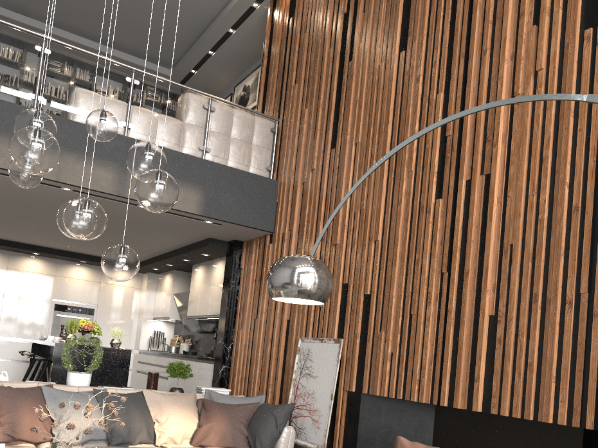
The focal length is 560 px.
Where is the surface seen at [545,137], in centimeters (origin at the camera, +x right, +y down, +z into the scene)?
(152, -52, 362)

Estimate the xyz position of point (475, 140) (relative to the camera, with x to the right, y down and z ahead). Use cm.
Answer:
(124, -57, 411)

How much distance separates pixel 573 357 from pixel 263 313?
12.3 feet

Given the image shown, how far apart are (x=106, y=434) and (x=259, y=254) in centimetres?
289

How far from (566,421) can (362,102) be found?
342cm

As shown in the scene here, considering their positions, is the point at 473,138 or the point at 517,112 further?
the point at 473,138

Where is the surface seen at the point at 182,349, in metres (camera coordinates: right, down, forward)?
(-1.95, 2.08, 9.22)

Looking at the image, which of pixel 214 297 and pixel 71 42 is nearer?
pixel 214 297

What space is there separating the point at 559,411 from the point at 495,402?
0.44 meters

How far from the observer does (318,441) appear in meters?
4.71

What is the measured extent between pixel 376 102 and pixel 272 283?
3.17m

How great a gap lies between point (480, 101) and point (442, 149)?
17.1 inches

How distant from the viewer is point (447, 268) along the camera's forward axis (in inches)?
159

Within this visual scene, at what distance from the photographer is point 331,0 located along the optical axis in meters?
6.40

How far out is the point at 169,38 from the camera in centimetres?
928

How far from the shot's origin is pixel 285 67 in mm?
7097

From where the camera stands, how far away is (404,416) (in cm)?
445

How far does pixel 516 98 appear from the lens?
7.65 feet

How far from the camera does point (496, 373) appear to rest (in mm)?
3465

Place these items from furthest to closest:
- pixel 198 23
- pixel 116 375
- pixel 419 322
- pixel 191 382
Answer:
1. pixel 198 23
2. pixel 191 382
3. pixel 116 375
4. pixel 419 322

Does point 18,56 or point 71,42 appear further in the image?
point 71,42

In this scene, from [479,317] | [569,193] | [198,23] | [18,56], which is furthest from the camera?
[198,23]

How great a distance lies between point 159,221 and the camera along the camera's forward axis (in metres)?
6.53
